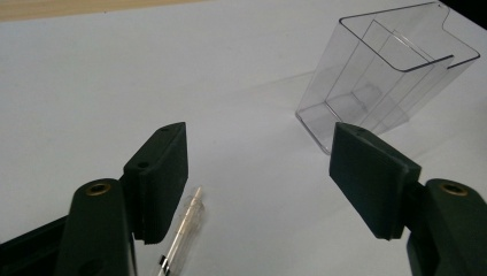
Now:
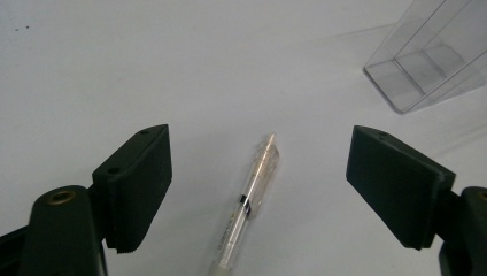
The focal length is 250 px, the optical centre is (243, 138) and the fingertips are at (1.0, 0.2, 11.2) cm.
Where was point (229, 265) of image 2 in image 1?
out of view
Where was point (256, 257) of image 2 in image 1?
out of view
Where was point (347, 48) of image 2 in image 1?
[281, 94]
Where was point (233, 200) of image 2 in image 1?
[156, 260]
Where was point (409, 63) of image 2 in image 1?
[339, 105]
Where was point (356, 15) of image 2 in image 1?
[292, 60]
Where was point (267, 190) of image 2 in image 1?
[192, 246]
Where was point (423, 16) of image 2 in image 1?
[341, 60]
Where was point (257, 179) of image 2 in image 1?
[179, 237]
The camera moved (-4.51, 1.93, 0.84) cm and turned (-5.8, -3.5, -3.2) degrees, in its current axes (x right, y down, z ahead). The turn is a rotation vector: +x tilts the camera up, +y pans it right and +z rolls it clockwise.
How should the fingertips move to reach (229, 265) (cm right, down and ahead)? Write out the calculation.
In image 1: out of view, so can't triangulate
Depth ≈ 14.4 cm
Right of the camera = (x - centre x) * depth / focal length = (229 - 243) * 14.4 / 250 = -0.8 cm
Down from the camera = (y - centre y) * depth / focal length = (265 - 138) * 14.4 / 250 = 7.3 cm
From the fingertips = (right, down, depth) - fingertips = (-0.8, 7.3, 14.4) - (1.0, 0.2, 11.2) = (-1.8, 7.1, 3.2) cm
Is that point where the fingertips would close? no
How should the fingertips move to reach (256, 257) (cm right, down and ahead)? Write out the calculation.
In image 1: out of view, so can't triangulate
Depth ≈ 15.0 cm
Right of the camera = (x - centre x) * depth / focal length = (256 - 243) * 15.0 / 250 = 0.8 cm
Down from the camera = (y - centre y) * depth / focal length = (257 - 138) * 15.0 / 250 = 7.1 cm
From the fingertips = (right, down, depth) - fingertips = (0.8, 7.1, 15.0) - (1.0, 0.2, 11.2) = (-0.2, 6.9, 3.8) cm
Is that point where the fingertips would close? no
